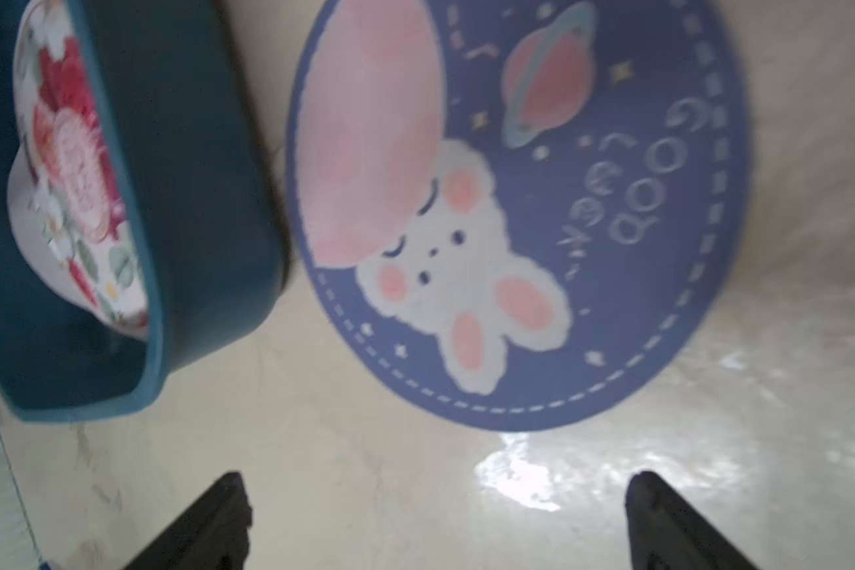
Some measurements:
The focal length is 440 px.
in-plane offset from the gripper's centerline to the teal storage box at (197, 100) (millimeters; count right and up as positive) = [-101, +59]
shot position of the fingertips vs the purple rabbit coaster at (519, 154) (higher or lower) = lower
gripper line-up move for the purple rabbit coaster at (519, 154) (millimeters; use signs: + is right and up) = [+26, +48]
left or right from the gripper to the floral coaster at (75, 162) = left
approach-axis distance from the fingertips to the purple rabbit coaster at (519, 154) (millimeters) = 86
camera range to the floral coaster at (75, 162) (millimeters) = 249
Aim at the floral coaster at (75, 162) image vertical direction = up
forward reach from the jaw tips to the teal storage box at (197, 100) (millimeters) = 125
